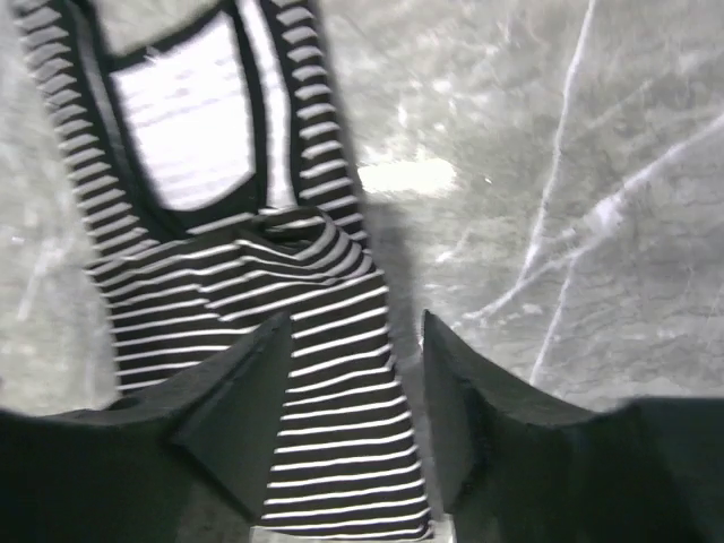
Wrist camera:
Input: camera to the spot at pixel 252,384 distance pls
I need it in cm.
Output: Around 9.9 cm.
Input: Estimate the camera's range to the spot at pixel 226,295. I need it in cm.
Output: The camera is 25.6 cm from the spot at pixel 226,295.
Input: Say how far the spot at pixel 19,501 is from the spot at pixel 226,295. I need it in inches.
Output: I get 8.7 in.
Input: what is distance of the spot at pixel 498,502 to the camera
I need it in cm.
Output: Approximately 6.2 cm.
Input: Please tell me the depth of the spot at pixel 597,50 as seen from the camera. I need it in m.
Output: Roughly 0.188 m from the viewpoint.
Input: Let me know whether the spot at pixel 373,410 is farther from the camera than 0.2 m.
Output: yep
